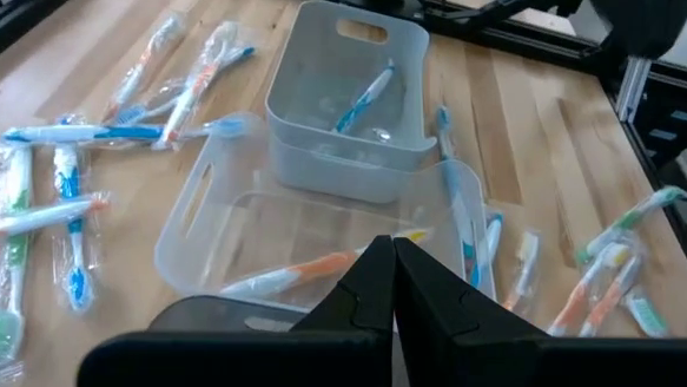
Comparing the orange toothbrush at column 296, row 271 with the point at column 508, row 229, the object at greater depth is the point at column 508, row 229.
